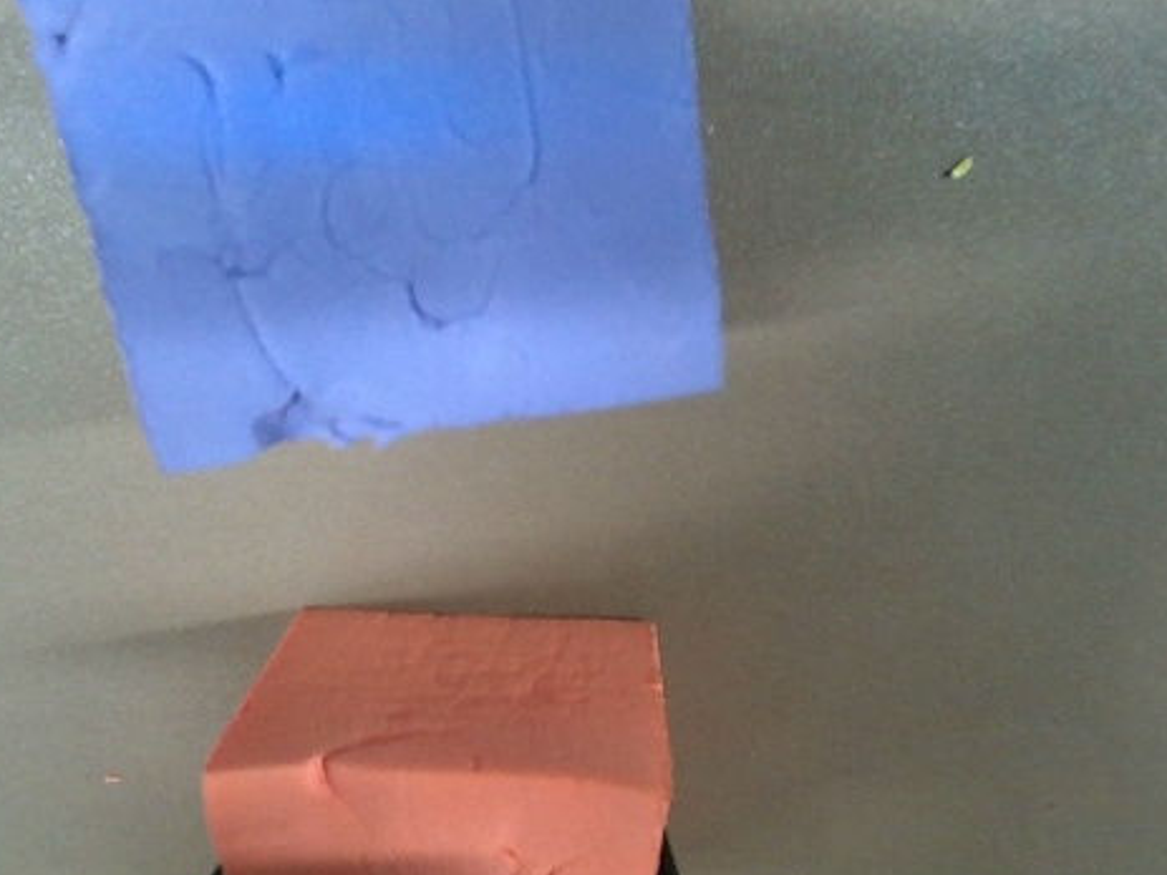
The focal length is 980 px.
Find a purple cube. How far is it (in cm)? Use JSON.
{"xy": [371, 167], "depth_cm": 9.3}
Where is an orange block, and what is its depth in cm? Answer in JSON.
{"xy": [449, 772], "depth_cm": 12.3}
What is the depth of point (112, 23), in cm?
8.7
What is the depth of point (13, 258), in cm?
15.2
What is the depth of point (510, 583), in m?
0.17
